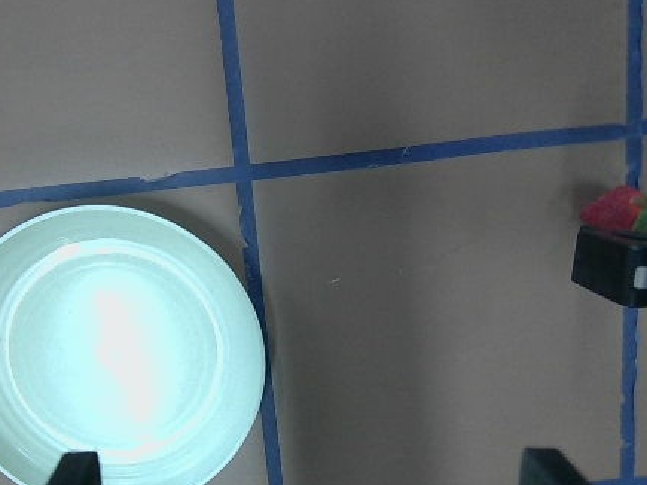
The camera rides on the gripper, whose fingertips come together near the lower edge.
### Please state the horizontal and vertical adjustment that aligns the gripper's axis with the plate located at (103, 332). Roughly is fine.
It's 0.12 m left and 0.04 m down in the gripper's frame.

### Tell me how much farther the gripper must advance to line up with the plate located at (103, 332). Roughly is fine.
0.28 m forward.

